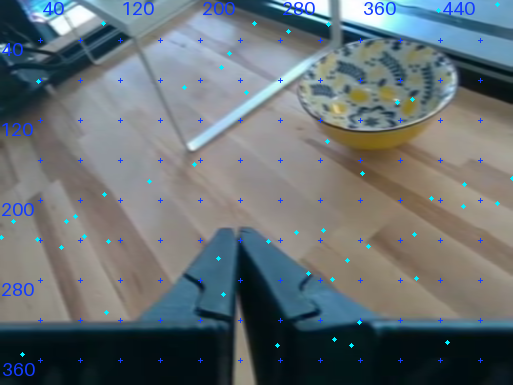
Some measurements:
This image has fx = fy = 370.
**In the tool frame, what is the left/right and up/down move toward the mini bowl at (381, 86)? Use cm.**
15.6 cm right, 1.4 cm up

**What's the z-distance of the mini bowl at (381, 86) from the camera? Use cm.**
about 35.1 cm

